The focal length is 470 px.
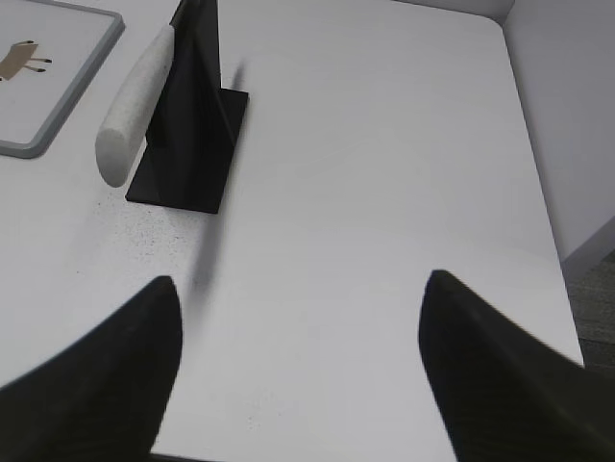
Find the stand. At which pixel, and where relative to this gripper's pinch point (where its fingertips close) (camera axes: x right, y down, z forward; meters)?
(197, 125), offset (-0.094, -0.100, 0.281)

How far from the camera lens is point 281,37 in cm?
55.9

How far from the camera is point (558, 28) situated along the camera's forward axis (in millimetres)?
494

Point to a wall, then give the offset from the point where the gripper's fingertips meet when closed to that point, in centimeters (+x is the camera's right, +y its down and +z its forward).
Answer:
(567,115), offset (24.7, -11.8, 33.2)

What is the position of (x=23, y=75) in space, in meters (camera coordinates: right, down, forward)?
(-0.280, -0.135, 0.466)

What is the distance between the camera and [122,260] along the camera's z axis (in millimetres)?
369

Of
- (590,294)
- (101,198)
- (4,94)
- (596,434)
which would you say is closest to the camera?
(596,434)

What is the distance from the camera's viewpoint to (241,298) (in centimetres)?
36.2

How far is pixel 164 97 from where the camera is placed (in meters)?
0.31

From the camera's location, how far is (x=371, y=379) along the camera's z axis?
338 mm

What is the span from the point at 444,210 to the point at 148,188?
26.4 cm

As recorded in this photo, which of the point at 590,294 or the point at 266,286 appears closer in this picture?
the point at 266,286

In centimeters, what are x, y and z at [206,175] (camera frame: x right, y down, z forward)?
(-9.2, -3.3, 42.2)

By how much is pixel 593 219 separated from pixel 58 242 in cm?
43.1

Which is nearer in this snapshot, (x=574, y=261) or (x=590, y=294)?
(x=574, y=261)

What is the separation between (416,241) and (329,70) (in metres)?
0.23

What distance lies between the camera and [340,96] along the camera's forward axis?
20.06 inches

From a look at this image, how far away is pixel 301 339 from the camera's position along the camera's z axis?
349 millimetres

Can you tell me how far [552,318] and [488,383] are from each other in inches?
13.58
